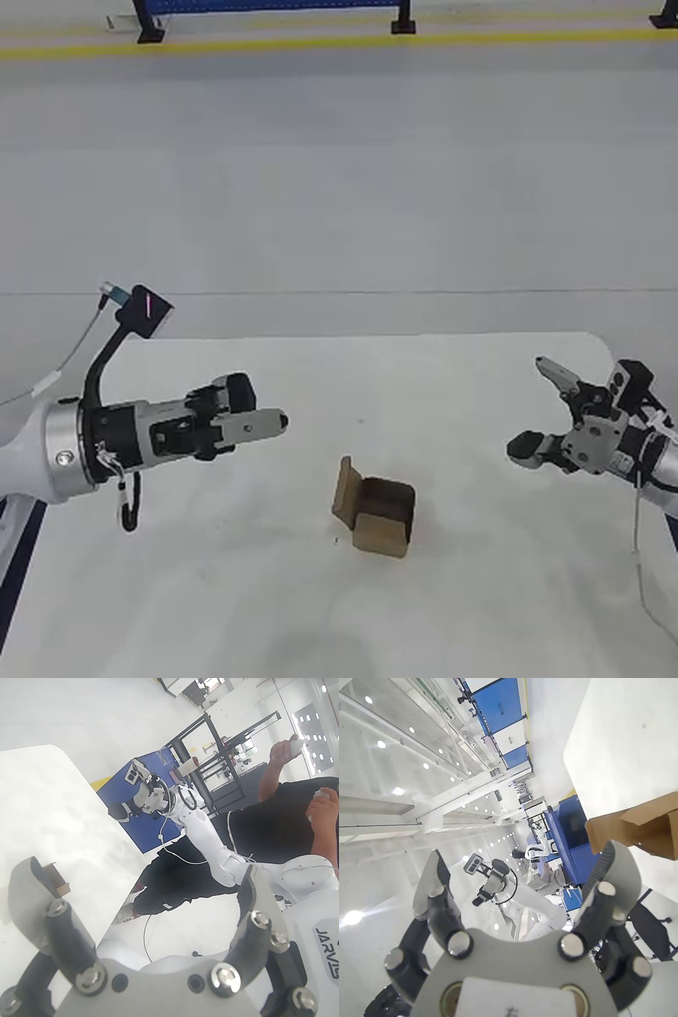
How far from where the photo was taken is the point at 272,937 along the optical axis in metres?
0.081

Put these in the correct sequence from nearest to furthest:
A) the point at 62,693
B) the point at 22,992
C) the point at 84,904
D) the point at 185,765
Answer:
the point at 22,992
the point at 84,904
the point at 185,765
the point at 62,693

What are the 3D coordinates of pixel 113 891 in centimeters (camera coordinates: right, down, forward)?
(-19.7, 15.8, 62.3)

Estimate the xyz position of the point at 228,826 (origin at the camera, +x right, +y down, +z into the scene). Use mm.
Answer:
(262, -94, 821)

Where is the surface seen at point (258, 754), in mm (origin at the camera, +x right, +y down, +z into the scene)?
(2672, -2795, 5586)

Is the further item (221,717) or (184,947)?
(221,717)

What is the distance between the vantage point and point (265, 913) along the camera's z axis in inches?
3.53

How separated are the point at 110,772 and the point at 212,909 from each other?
2382mm

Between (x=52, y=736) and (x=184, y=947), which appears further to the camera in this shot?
(x=184, y=947)

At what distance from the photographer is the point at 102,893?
1.911 feet

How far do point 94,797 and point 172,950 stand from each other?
1646 millimetres

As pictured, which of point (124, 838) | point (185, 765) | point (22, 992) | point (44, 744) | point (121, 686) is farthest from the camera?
point (121, 686)

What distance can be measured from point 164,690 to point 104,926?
7.541 metres

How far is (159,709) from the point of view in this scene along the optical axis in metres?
4.572

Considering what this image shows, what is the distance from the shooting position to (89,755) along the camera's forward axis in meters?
1.820

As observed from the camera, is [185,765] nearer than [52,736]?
Yes

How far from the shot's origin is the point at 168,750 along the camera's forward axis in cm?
124.8

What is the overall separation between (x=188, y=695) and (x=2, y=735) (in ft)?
22.168

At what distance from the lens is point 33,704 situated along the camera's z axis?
4.807 ft

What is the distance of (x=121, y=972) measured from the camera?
0.057 metres

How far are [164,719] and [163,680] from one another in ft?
6.868

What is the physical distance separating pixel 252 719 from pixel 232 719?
59.0cm

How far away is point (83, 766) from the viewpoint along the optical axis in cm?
169.9
